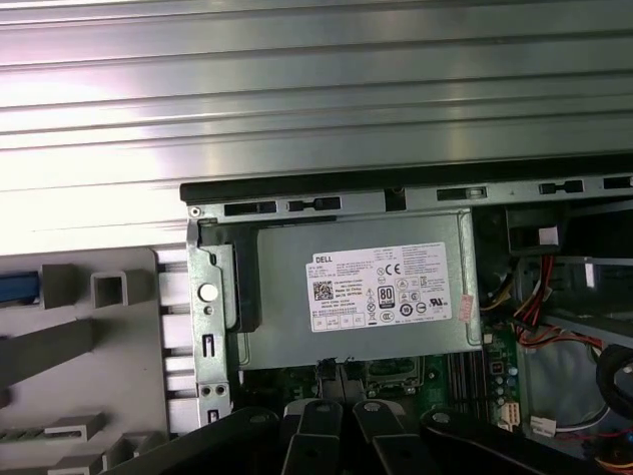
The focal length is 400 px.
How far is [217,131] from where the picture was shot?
14.78 inches

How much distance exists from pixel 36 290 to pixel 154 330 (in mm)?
100

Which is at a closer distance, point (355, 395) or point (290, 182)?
point (355, 395)

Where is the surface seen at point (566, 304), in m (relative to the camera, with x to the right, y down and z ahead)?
(0.226, 0.060, 0.356)

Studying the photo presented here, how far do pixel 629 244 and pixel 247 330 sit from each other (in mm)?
240

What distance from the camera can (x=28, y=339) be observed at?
27.9 centimetres

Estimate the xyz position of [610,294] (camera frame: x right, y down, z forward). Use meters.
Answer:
(0.272, 0.052, 0.363)

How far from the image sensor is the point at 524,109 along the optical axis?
0.38m

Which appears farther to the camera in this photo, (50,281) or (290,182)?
(50,281)

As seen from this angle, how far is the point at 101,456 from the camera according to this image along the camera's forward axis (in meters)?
0.35

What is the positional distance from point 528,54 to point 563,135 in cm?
8.6

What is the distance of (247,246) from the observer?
0.682ft

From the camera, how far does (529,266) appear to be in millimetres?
362

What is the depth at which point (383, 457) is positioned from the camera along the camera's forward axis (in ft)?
0.28

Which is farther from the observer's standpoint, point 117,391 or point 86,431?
point 117,391

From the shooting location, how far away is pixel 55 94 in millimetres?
373

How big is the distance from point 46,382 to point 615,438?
524 mm

